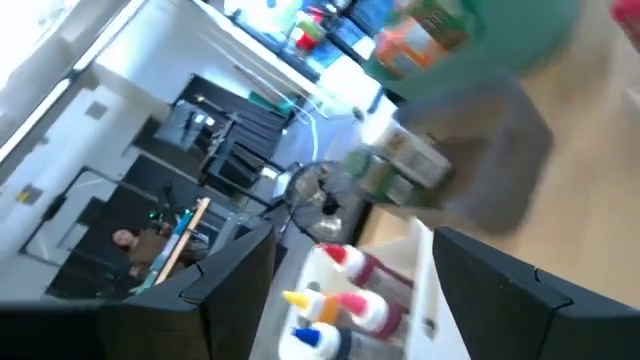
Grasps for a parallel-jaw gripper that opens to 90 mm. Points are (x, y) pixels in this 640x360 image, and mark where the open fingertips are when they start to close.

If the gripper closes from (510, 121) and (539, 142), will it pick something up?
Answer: No

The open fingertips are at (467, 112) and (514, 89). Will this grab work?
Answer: No

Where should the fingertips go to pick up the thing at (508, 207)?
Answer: [[402, 235], [439, 200]]

